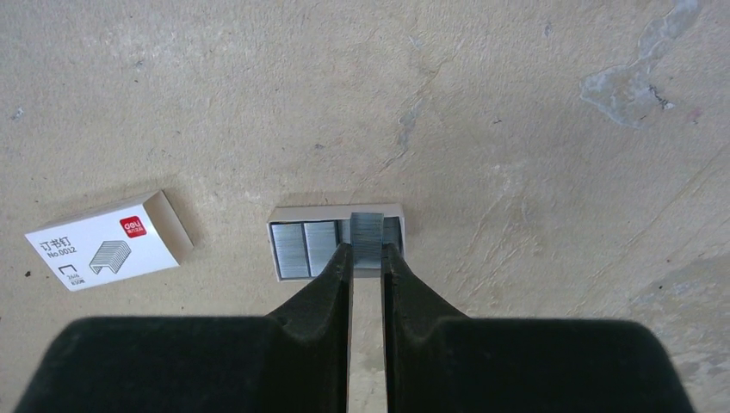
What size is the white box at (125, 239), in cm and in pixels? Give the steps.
Real size ≈ 5.6 cm
Edges: (46, 262), (181, 224)
Apparent size = √((181 - 46)² + (262 - 224)²) = 140 px
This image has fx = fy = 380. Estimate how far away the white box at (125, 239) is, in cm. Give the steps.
Depth = focal length × real size / apparent size = 380 × 5.6 / 140 = 15.2 cm
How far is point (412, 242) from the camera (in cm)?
16.8
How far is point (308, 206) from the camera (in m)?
0.160
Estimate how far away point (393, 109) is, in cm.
14.2
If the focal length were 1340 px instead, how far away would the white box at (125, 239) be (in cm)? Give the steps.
Depth = focal length × real size / apparent size = 1340 × 5.6 / 140 = 53.6 cm
